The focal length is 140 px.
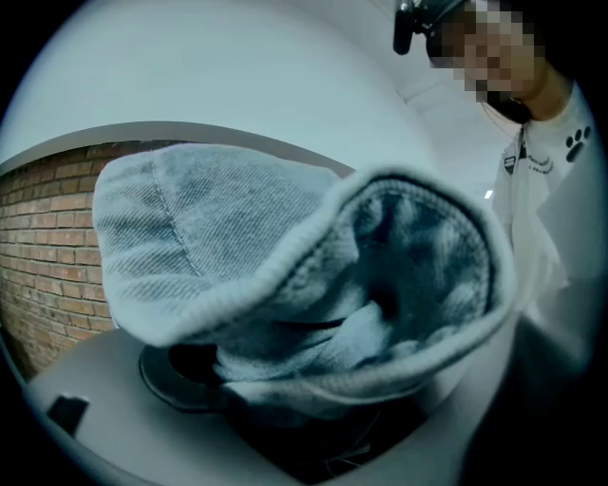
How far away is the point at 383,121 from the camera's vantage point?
0.62 m

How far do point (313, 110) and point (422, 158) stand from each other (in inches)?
49.02

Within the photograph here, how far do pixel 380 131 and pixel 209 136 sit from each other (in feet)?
2.61

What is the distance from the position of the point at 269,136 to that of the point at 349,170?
13.02 inches

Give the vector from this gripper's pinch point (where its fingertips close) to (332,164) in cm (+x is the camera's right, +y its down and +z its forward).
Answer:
(10.4, -33.4, 37.5)

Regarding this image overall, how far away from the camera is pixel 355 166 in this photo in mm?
510

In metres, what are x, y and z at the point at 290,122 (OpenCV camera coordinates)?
(-0.037, -0.354, 0.358)

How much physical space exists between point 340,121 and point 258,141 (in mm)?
347

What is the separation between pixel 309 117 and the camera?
1.276ft

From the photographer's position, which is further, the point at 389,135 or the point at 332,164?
the point at 389,135

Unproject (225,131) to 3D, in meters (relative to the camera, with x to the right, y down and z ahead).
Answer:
(-0.198, -0.282, 0.290)

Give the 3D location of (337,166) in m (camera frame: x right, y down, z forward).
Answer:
(0.133, -0.279, 0.496)

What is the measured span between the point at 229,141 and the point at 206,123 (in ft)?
0.30

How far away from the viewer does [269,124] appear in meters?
0.33

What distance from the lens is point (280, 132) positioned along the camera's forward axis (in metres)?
0.35

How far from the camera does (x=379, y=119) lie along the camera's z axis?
0.60m

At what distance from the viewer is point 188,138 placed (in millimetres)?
285

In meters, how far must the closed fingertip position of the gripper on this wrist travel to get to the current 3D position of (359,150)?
0.64

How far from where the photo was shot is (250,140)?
339 mm

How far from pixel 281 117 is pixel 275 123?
0.04 metres

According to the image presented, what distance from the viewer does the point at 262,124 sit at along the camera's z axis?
1.048 feet
